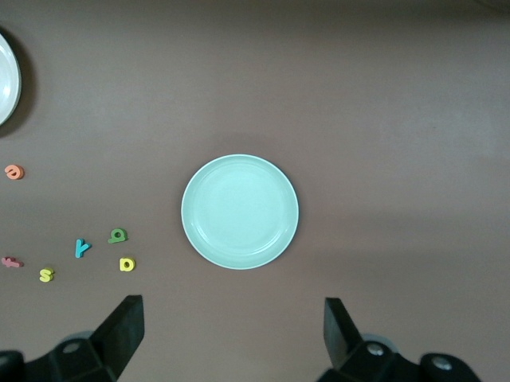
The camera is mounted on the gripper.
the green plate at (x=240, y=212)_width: 20.0 cm
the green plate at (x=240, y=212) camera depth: 54.1 cm
